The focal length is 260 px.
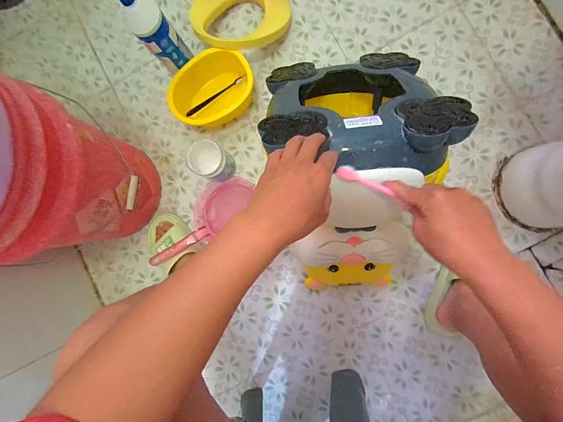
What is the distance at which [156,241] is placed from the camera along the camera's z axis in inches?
26.72

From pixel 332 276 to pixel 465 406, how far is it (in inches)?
17.25

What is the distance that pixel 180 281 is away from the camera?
209 mm

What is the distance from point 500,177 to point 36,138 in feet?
2.989

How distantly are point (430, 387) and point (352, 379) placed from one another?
0.187 meters

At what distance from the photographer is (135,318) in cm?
19.5

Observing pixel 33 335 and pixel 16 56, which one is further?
pixel 16 56

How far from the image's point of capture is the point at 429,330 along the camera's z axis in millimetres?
642

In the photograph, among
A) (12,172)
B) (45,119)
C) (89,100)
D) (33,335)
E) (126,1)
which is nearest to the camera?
(12,172)

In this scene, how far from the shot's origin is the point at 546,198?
1.748ft

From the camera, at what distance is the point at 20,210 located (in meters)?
0.369

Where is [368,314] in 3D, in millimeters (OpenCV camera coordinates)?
(215, 255, 651)

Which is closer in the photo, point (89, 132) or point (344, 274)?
point (89, 132)

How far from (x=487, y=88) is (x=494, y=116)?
0.241 feet

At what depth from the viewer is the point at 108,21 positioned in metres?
0.767

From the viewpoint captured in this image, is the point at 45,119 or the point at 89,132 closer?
the point at 45,119

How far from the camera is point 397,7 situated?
26.81 inches

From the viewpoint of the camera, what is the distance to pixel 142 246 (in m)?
0.726

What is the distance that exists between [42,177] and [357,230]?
0.503m

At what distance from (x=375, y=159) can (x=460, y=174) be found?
43.4 cm

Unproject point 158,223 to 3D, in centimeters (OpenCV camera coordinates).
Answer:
(-32.4, 3.4, 69.2)

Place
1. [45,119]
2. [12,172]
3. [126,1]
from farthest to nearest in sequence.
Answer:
[126,1] → [45,119] → [12,172]

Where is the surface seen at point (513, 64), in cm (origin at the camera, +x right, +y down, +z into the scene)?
(57.4, -36.4, 65.2)
